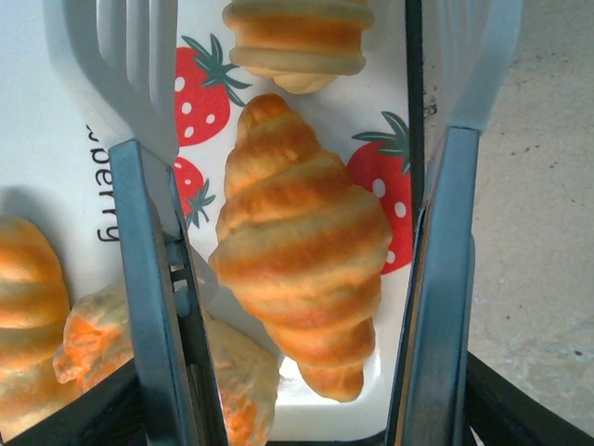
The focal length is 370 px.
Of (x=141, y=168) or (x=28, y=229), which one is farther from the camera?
(x=28, y=229)

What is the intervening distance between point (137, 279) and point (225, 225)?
0.091 metres

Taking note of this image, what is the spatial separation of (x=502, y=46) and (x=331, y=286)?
104mm

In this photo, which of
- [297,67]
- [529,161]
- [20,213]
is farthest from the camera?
[20,213]

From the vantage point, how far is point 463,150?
0.065m

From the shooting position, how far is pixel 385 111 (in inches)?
6.75

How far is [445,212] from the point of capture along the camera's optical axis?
0.064 metres

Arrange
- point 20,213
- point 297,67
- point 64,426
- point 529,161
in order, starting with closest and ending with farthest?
point 64,426
point 297,67
point 529,161
point 20,213

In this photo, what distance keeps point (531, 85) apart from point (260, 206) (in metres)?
0.141

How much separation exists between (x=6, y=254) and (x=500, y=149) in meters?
0.251

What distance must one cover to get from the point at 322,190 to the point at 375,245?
0.033 meters

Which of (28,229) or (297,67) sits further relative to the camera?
(28,229)

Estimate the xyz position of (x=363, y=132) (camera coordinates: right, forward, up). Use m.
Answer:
(0.032, 0.175, 0.043)

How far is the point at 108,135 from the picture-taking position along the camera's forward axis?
0.245 ft

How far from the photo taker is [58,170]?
0.195 meters

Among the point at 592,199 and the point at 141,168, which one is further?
the point at 592,199

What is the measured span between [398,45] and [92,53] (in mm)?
136

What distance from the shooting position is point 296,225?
0.470 feet

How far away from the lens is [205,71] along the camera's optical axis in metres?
0.179

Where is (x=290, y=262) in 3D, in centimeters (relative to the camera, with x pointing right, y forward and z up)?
(-0.3, 14.2, -1.6)

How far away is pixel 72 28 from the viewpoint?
6.9cm

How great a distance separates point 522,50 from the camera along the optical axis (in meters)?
0.168

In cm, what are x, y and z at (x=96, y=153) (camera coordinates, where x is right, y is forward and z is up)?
(-10.7, 19.2, 3.6)
